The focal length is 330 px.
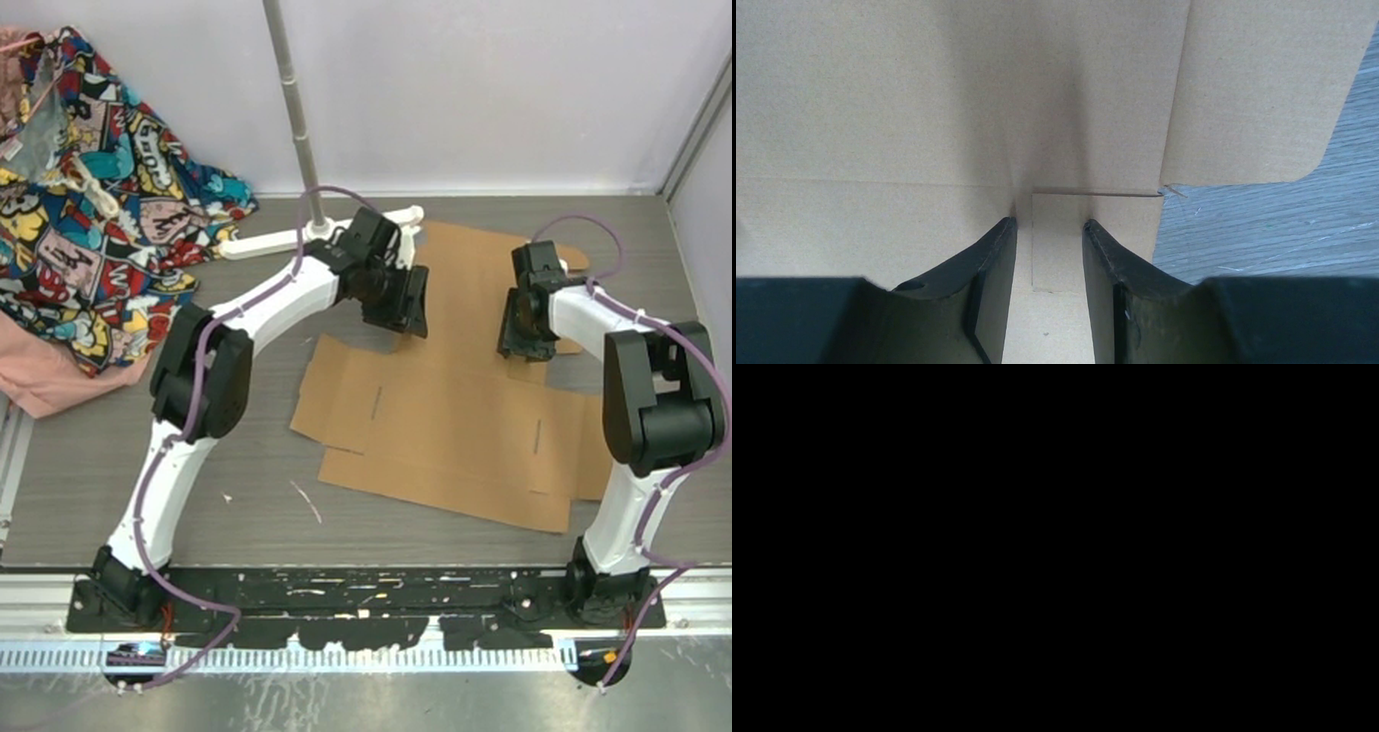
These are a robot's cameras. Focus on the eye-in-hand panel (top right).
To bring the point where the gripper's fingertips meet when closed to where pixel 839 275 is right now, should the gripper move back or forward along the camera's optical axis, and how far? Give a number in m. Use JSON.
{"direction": "forward", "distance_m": 0.022}

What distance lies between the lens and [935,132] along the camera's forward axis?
13.7 cm

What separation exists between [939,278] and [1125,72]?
9.7 cm

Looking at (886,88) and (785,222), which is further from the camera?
(785,222)

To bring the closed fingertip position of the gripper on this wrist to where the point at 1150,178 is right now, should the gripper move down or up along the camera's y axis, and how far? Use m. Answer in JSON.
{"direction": "up", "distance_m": 0.021}

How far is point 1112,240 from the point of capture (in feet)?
0.37

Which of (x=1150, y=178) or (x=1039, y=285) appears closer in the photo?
(x=1150, y=178)

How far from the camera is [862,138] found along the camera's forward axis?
0.455ft

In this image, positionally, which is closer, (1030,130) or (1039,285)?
(1030,130)

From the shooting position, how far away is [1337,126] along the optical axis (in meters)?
0.13

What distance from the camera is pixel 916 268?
16.8 cm

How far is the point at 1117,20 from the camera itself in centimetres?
11.7

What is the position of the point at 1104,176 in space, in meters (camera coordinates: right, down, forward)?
(0.022, -0.004, 0.143)

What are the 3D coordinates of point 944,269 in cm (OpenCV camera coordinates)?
(-2.9, 2.2, 8.7)

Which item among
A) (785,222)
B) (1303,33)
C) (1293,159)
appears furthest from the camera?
(785,222)

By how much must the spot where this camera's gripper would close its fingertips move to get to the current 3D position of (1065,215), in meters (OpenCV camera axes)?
(0.009, -0.004, 0.003)

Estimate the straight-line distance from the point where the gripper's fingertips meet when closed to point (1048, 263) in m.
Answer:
0.03

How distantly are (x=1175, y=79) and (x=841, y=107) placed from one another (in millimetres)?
134

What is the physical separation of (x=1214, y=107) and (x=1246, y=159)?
0.03 m

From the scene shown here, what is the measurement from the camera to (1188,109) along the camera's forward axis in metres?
0.13

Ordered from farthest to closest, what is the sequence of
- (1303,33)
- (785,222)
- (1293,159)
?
(785,222) → (1293,159) → (1303,33)

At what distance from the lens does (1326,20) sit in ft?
0.38

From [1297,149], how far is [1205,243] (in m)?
0.06

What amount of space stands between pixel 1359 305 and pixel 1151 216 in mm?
119

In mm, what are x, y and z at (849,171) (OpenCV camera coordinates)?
(-91, -7, 145)

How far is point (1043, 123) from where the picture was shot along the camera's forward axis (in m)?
0.13

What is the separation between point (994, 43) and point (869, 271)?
0.431 feet
